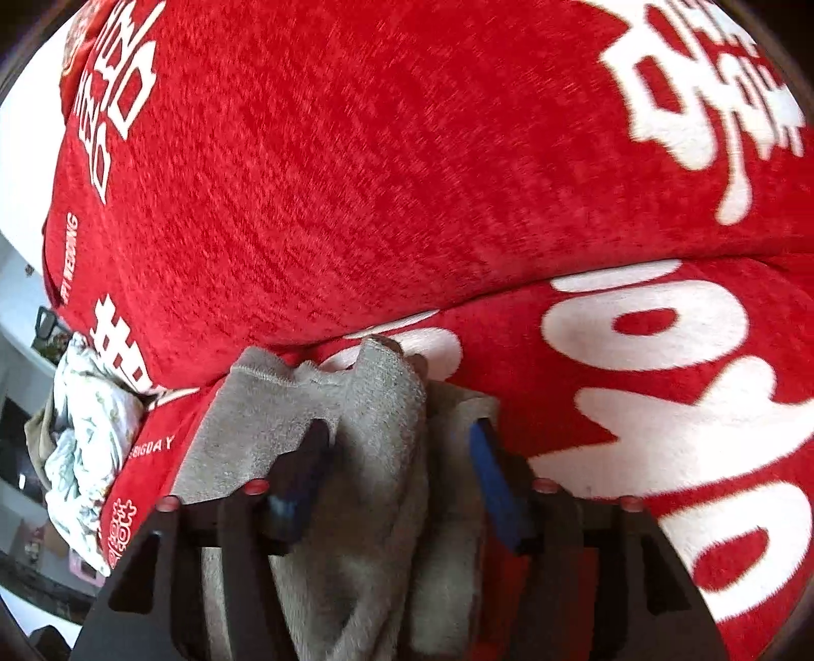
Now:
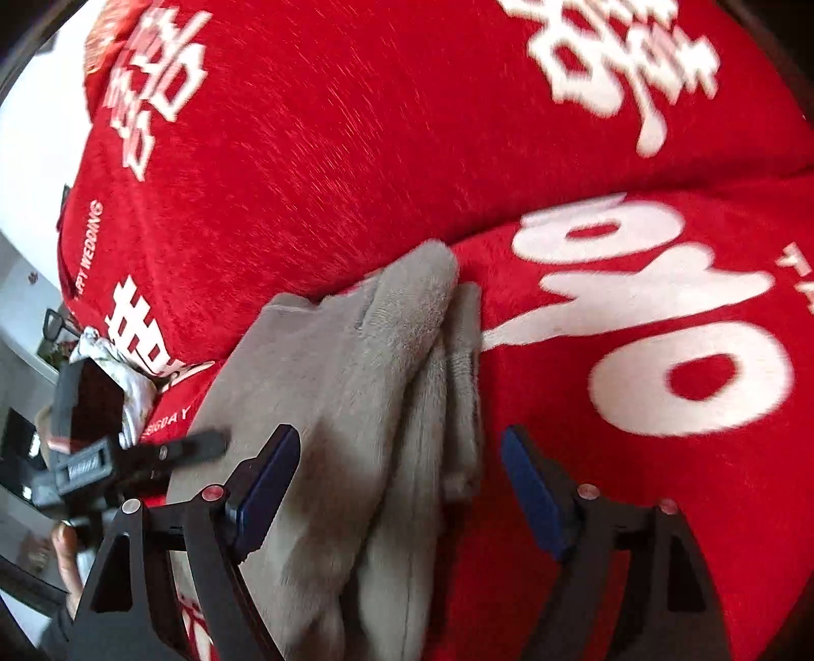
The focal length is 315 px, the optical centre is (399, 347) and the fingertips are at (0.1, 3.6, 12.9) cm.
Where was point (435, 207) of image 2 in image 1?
[445, 271]
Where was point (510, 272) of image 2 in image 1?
[537, 373]
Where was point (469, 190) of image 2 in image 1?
[494, 250]
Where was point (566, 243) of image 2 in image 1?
[613, 338]
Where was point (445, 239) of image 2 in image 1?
[455, 304]
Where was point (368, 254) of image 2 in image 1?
[355, 318]
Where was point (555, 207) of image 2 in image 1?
[603, 270]
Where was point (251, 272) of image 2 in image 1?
[221, 323]
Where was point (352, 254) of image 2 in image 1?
[336, 317]
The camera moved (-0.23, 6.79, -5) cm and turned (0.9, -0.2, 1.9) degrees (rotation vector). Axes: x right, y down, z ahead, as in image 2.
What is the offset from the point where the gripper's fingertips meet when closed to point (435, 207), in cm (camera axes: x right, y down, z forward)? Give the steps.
Same point in image 1: (445, 271)
Lens distortion: too large to triangulate
Depth by eye ≈ 23.0 cm
Right of the camera ≈ 2.9 cm
Down from the camera ≈ -11.1 cm
Offset = (right, down, depth) - fingertips = (2.9, -11.1, 23.0) - (0.1, 3.6, 12.9) = (2.8, -14.7, 10.1) cm
Between the fingers? no
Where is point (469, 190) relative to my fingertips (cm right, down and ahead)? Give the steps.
Same point in image 1: (494, 250)
Lens distortion: too large to triangulate
Depth by eye ≈ 21.2 cm
Right of the camera ≈ 5.3 cm
Down from the camera ≈ -11.8 cm
Offset = (right, down, depth) - fingertips = (5.3, -11.8, 21.2) - (0.1, 3.6, 12.9) = (5.2, -15.4, 8.3) cm
Between the fingers? no
